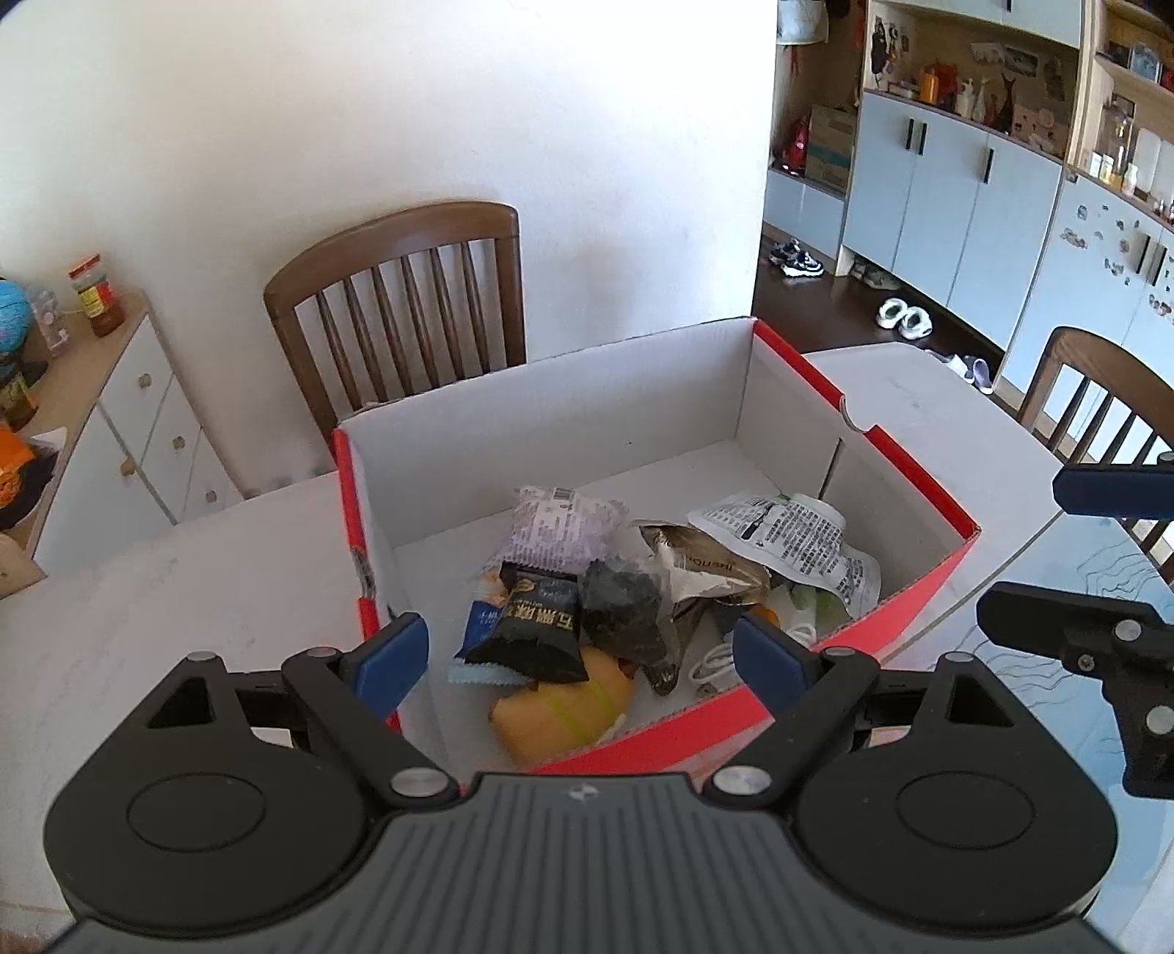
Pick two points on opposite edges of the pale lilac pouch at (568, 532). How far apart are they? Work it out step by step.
Actual size ~ 5.9 cm
Edges: (512, 522), (616, 541)
Size in the image = sqrt((616 - 512)**2 + (541 - 522)**2) = 106 px
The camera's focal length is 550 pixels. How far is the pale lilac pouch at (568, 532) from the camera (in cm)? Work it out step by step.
Depth = focal length * actual size / size in the image = 550 * 5.9 / 106 = 30.6 cm
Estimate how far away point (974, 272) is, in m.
1.61
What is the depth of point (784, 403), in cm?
34.9
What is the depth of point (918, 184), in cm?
167.0
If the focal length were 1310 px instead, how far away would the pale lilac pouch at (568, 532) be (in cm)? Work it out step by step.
Depth = focal length * actual size / size in the image = 1310 * 5.9 / 106 = 72.9 cm
